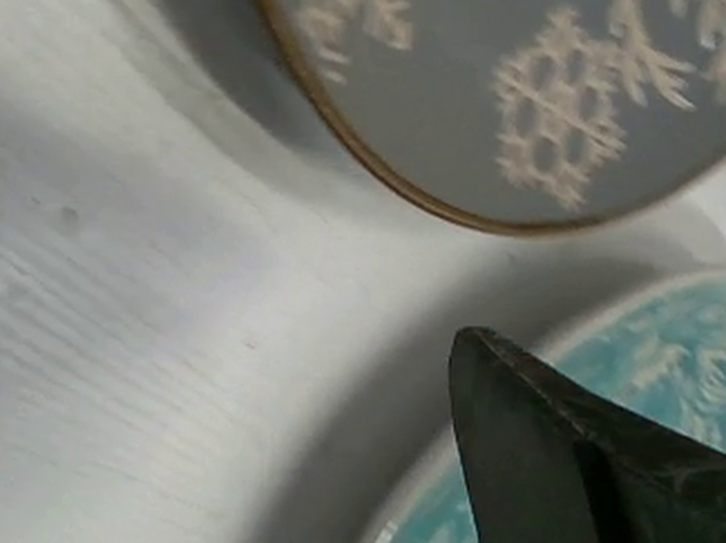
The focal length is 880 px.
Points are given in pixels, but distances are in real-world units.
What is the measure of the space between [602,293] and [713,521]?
200 millimetres

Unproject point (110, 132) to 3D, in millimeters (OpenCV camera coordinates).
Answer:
(-44, -24, 150)

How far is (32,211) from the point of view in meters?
0.147

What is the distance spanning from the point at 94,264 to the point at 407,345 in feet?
0.295

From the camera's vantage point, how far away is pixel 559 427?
100 millimetres

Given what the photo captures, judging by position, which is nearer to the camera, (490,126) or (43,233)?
(43,233)

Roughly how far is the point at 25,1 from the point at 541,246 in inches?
5.92

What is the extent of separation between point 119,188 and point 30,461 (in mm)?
58

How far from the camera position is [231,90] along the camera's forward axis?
16.2cm

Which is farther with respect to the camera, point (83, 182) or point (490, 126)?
point (490, 126)

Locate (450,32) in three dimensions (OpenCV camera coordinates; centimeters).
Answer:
(1.7, -4.8, 17.6)

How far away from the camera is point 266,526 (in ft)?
0.719

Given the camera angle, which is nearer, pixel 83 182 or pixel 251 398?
pixel 83 182

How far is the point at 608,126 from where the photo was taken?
0.210 metres

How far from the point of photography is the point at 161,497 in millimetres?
193

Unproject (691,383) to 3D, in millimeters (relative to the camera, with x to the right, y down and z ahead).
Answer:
(103, 35, 293)

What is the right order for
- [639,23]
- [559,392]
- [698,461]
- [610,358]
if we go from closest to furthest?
[698,461]
[559,392]
[639,23]
[610,358]

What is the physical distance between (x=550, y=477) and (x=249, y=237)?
0.302 feet

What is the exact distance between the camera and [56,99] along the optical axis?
0.463ft

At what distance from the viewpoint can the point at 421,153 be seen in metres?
0.173

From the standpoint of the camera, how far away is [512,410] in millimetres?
118

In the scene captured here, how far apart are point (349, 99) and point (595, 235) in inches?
4.66

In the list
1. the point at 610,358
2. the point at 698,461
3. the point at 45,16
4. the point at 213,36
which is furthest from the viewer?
the point at 610,358
